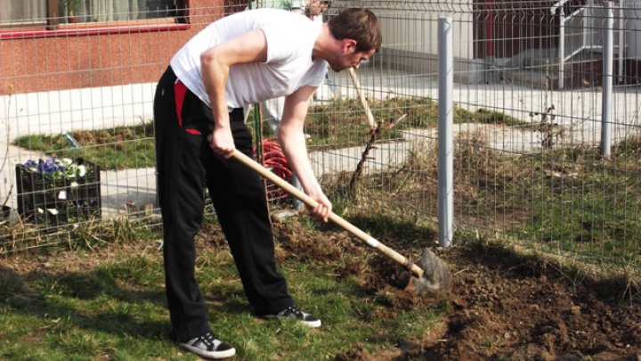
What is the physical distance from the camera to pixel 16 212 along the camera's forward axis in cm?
678

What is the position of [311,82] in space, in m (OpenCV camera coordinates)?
(-0.05, -0.50, 4.54)

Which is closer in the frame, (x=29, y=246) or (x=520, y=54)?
(x=29, y=246)

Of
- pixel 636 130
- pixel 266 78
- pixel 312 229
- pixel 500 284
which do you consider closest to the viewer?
pixel 266 78

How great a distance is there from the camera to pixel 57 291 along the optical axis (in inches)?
216

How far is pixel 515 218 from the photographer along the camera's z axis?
6.71 metres

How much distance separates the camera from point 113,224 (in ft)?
21.0

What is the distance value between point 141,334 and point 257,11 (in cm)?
186

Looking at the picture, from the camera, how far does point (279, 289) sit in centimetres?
501

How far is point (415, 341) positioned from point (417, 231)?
5.75 feet

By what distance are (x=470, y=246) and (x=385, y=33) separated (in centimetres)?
429

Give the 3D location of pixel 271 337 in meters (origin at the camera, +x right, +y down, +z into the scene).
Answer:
(-0.27, 0.84, 4.75)

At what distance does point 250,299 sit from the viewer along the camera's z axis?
505 cm

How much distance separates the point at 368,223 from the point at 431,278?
56.7 inches

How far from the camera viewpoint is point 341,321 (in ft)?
16.5

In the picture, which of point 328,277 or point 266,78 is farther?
point 328,277

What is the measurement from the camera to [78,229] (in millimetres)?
6285

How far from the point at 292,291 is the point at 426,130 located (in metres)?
3.74

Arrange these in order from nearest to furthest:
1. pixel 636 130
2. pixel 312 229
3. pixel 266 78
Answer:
pixel 266 78 < pixel 312 229 < pixel 636 130

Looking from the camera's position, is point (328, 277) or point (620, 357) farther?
point (328, 277)

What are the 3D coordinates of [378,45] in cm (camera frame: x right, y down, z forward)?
(29, -66, 432)

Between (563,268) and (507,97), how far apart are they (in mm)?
5711

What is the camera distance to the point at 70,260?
19.8 feet
